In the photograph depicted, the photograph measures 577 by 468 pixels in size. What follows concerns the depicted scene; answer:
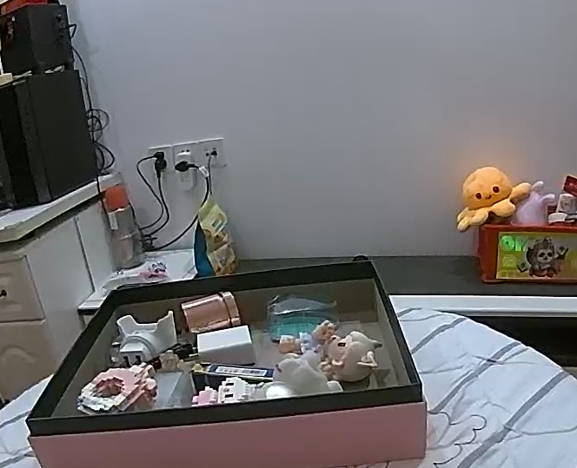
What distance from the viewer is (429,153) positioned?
4.876ft

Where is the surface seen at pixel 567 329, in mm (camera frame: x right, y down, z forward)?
(690, 209, 1183)

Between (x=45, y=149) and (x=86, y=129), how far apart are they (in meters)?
0.19

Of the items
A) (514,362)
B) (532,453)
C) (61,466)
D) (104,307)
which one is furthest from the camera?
(104,307)

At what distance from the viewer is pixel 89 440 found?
0.33m

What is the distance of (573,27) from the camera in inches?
50.41

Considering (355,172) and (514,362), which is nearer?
(514,362)

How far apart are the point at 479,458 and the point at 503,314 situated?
0.94 m

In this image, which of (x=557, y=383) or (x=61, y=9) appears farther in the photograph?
(x=61, y=9)

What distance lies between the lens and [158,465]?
337mm

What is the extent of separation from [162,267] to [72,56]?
2.398ft

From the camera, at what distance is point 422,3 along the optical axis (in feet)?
4.48

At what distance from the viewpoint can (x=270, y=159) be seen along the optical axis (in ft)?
5.22

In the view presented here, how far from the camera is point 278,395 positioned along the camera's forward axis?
0.35 meters

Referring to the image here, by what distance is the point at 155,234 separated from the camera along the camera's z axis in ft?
5.66

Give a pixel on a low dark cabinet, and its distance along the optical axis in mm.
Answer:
(535, 297), 1222 mm

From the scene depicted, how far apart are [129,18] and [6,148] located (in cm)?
54.3

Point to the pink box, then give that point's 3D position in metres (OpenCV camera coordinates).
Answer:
(231, 444), at (-0.038, 0.137, 0.331)

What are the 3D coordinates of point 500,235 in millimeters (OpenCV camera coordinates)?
(535, -12, 1291)
